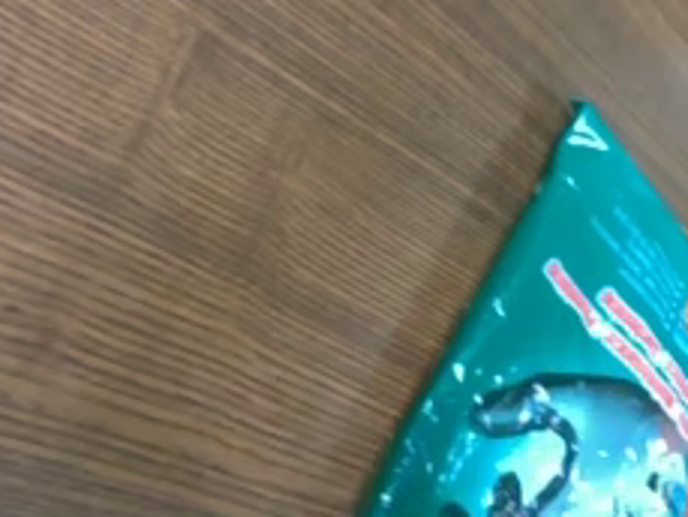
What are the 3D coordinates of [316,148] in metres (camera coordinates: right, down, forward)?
(-0.006, -0.029, 0.264)

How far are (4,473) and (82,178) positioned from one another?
0.063 metres

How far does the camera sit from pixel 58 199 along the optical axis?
225 millimetres

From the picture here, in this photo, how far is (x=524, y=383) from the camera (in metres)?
0.294

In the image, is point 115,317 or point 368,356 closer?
point 115,317

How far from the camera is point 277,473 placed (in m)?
0.256

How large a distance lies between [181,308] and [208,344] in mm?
11

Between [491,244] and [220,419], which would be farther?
[491,244]

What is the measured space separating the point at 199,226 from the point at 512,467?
0.383 ft

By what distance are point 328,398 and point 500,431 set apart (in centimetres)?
5.6

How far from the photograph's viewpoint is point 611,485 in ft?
1.012

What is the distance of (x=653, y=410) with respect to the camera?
1.055 feet

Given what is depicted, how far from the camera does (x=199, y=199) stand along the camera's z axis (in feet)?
0.801

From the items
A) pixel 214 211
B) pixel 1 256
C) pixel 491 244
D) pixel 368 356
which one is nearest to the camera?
pixel 1 256

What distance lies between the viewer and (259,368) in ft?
0.831

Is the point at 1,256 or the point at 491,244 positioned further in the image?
the point at 491,244

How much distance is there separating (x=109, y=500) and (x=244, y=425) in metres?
0.036

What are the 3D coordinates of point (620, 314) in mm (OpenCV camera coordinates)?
(92, 19, 317)

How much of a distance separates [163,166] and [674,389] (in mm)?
192

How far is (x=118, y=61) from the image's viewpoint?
0.232 meters

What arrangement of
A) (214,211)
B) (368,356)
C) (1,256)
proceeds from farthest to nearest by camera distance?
1. (368,356)
2. (214,211)
3. (1,256)

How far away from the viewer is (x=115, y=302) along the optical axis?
23.1 centimetres

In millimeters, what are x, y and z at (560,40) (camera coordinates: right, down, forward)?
(73, -74, 324)
